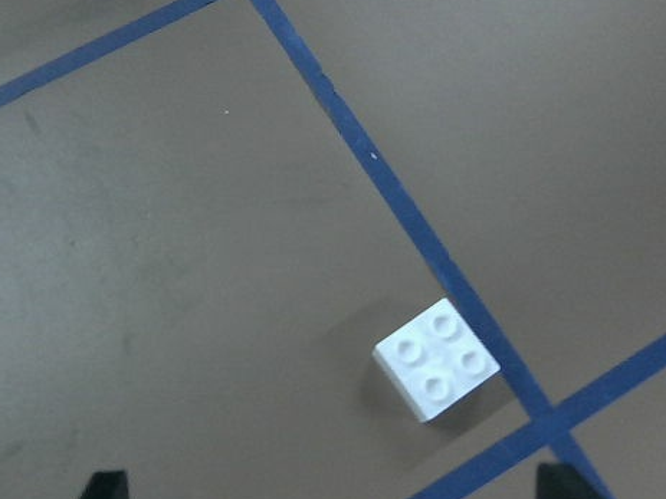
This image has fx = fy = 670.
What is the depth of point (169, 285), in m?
0.27
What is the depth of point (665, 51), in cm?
29.6
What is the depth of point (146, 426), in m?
0.26
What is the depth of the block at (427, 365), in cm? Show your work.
Real size ≈ 3.4 cm
Endpoints: (396, 388), (473, 332)
Size in the image = √((473 − 396)² + (388 − 332)²) = 95 px
Distance from the camera = focal length × real size / size in the image = 670 × 3.4 / 95 = 24.0 cm
